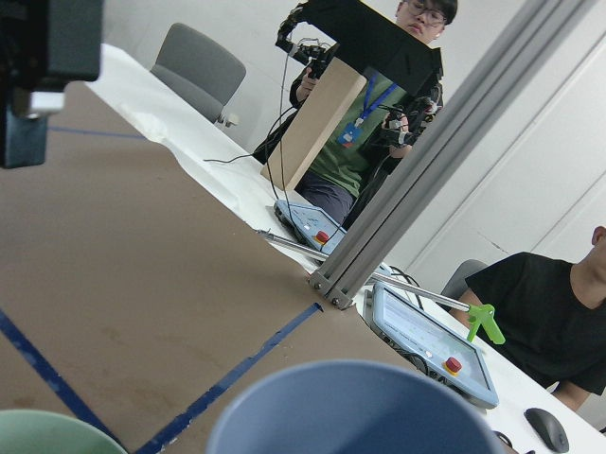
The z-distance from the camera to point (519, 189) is 227.1 cm.
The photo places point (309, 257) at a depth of 99.8 cm.
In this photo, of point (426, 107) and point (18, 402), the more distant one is point (426, 107).
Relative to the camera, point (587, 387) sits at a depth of 137.3 cm.
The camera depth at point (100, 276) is 38.9 cm.
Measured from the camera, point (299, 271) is 63.7 cm away.
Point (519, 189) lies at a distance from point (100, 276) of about 229.8 cm.
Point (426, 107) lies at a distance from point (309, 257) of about 55.7 cm.
